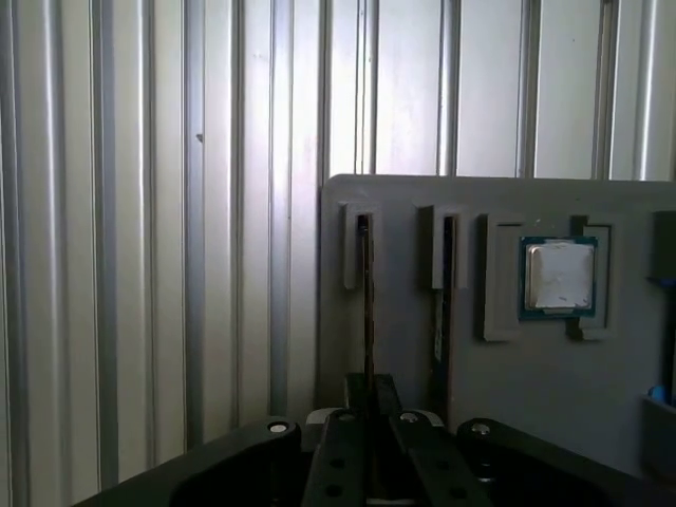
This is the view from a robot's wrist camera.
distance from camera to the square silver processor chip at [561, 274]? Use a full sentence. Seen from the camera, the square silver processor chip at [561, 274] lies at a depth of 7.3 in.
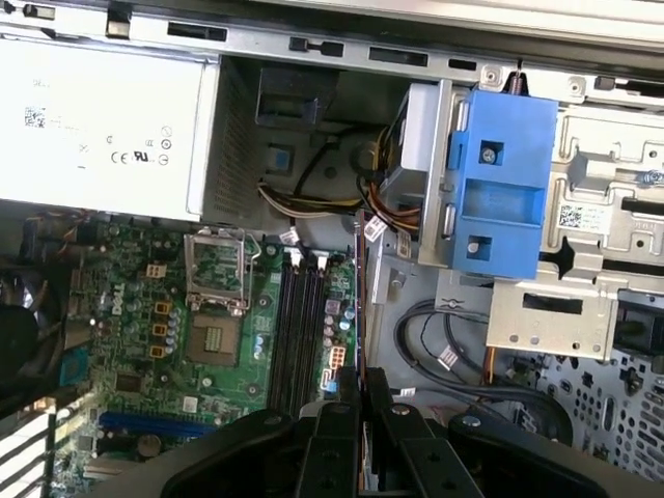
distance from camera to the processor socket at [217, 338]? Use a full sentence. Seen from the camera, the processor socket at [217, 338] lies at a depth of 13.4 in.
